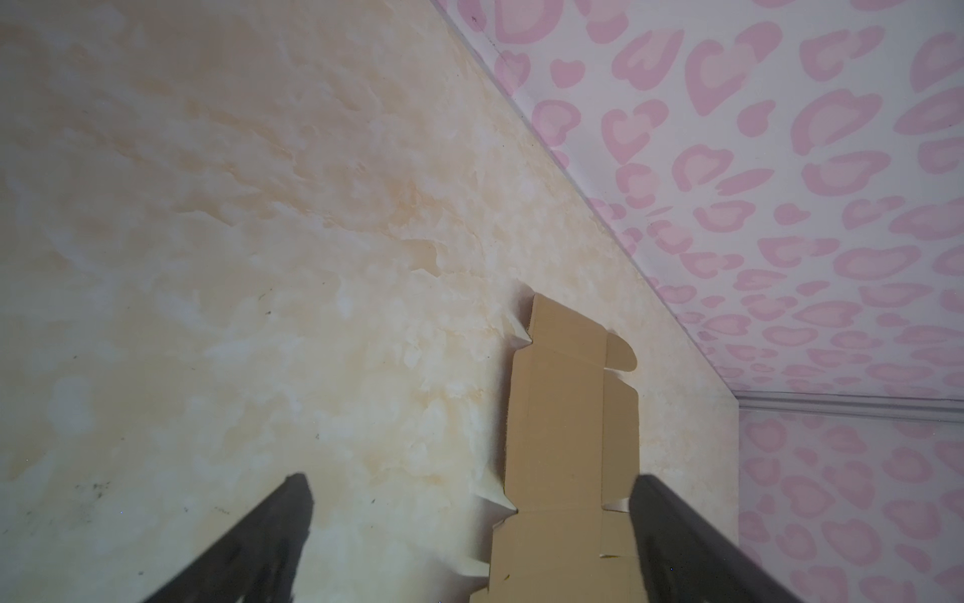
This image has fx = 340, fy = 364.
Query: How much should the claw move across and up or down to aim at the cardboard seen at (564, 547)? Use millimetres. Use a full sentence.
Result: Relative to where the gripper currently aims, the cardboard lies 100 mm right and 277 mm down.
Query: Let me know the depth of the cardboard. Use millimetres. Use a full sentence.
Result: Measured from the camera, the cardboard is 345 mm away.
